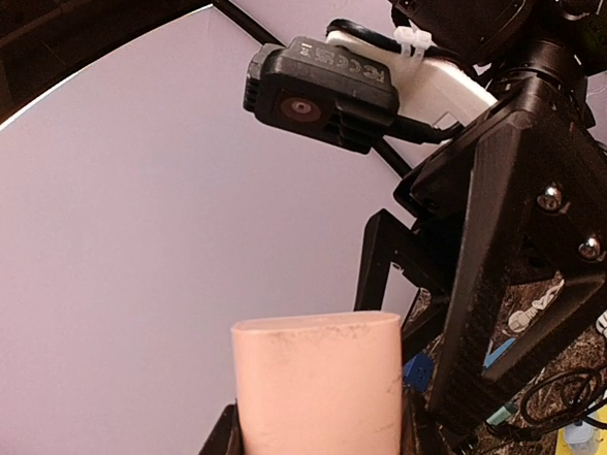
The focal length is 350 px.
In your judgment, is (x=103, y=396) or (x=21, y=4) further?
(x=21, y=4)

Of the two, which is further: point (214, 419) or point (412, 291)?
point (412, 291)

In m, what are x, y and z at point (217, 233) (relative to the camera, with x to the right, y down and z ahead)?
(-0.168, 0.012, 0.679)

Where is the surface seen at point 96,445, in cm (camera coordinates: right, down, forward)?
(-4.6, 4.9, 6.0)

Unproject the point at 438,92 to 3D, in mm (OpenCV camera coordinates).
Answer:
(50, -49, 117)

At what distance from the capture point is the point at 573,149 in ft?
0.25

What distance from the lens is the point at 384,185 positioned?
3.110ft

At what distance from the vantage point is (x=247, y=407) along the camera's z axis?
0.07m

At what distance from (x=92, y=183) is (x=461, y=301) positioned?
26.68 inches

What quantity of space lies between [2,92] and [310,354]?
9.091ft

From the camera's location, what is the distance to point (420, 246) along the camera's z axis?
16.0cm

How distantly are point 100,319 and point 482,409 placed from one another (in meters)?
0.60

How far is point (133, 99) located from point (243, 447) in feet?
2.55

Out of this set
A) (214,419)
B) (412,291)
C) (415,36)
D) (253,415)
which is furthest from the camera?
(412,291)

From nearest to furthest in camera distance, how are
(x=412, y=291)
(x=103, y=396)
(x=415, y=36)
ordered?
(x=415, y=36)
(x=103, y=396)
(x=412, y=291)

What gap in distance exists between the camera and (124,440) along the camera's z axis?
71 millimetres

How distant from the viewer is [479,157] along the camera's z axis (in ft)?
0.29

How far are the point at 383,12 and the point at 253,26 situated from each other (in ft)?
1.25

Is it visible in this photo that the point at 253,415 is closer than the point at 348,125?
Yes

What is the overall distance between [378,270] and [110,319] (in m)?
0.54

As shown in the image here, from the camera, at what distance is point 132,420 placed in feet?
0.25

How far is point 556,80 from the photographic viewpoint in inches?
4.47

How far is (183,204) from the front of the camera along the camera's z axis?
66.4cm
